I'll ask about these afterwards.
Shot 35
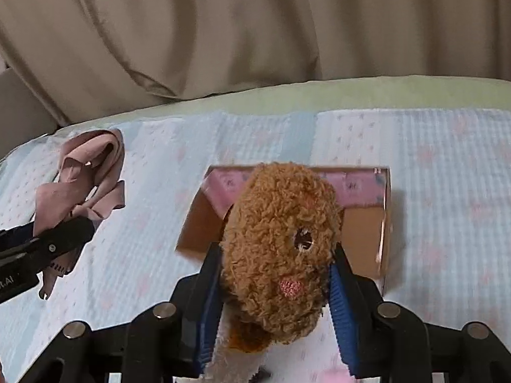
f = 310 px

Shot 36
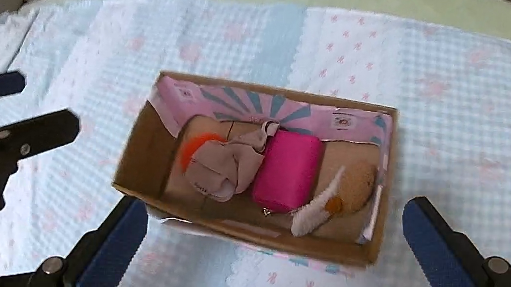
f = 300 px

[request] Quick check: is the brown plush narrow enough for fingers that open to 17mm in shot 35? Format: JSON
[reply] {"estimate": false}
